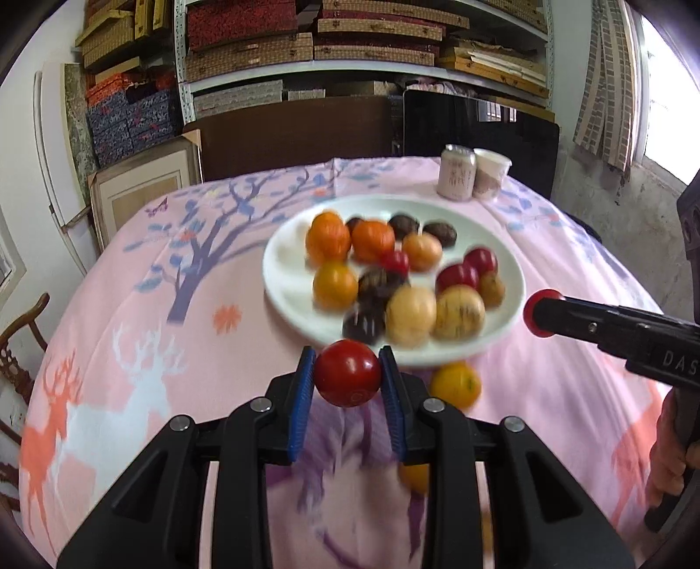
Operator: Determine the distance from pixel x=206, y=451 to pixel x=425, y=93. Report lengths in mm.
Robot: They're about 1204 mm apart.
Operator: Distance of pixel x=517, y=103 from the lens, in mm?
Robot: About 899 mm from the camera.
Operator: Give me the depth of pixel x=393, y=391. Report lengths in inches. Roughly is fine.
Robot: 3 in.
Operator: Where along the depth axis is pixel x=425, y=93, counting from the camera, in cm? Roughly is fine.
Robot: It's roughly 85 cm from the lens.
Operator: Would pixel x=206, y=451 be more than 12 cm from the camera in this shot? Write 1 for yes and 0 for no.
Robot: 0
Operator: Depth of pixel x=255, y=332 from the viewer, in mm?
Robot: I'd say 219 mm.
